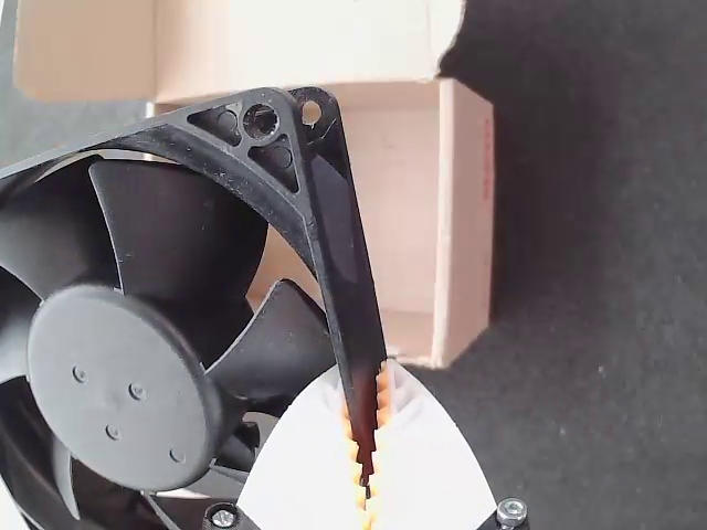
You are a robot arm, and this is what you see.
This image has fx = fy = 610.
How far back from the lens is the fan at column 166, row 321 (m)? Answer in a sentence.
The fan at column 166, row 321 lies at roughly 0.133 meters from the camera.
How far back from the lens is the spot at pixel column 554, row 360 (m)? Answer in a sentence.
The spot at pixel column 554, row 360 lies at roughly 0.330 meters from the camera.
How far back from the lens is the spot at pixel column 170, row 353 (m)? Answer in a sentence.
The spot at pixel column 170, row 353 lies at roughly 0.133 meters from the camera.
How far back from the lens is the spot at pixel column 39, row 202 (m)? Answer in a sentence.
The spot at pixel column 39, row 202 lies at roughly 0.133 meters from the camera.
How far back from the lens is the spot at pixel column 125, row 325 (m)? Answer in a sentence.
The spot at pixel column 125, row 325 lies at roughly 0.133 meters from the camera.
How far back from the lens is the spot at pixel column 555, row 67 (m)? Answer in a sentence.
The spot at pixel column 555, row 67 lies at roughly 0.310 meters from the camera.
